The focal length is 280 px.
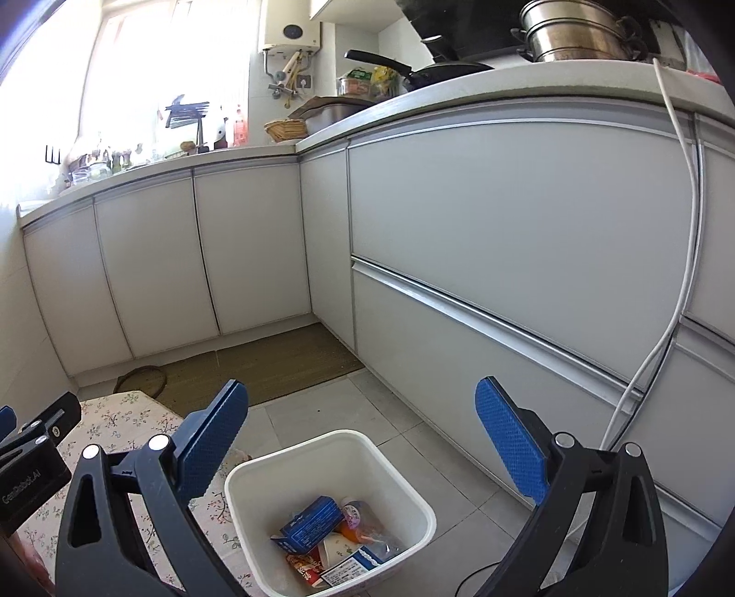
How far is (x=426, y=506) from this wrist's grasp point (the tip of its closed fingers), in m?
0.27

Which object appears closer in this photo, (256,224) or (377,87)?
(256,224)

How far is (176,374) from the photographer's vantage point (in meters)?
0.91

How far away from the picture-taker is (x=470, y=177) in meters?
0.38

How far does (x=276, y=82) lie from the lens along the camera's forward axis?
1.17 meters

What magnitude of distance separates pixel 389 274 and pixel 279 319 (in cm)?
66.9

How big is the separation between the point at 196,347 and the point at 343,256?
72.3cm

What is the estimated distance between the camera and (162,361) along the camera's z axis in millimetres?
941

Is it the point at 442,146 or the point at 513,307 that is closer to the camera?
the point at 513,307

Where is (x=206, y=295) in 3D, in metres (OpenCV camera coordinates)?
(-0.582, -0.033, 0.949)

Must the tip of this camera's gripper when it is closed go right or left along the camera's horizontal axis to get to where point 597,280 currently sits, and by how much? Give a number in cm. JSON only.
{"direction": "right", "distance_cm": 27.8}

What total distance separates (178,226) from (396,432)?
37.90 inches

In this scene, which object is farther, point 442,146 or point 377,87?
point 377,87

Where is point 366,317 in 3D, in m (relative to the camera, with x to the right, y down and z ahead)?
(0.014, 0.038, 0.779)

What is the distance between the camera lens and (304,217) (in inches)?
40.56

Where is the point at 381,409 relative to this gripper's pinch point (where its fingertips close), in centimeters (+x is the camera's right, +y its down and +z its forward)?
(5.7, 27.4, 65.8)

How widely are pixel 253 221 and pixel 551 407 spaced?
1027mm

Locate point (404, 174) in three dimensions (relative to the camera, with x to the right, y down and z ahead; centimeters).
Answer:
(8.3, -25.2, 50.6)

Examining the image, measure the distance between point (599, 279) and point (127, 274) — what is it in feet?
4.04

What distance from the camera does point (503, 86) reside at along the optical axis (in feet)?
0.82

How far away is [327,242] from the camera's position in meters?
0.90

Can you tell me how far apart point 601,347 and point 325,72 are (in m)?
1.67

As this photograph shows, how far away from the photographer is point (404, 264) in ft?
1.90

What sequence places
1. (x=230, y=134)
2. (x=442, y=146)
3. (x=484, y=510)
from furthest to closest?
(x=230, y=134) > (x=484, y=510) > (x=442, y=146)

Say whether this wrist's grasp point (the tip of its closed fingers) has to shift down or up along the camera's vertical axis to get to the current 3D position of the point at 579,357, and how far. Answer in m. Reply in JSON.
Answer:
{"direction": "down", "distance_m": 0.033}

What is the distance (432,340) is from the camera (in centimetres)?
55.3

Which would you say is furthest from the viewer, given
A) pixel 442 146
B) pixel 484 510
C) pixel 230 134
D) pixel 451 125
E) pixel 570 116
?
pixel 230 134
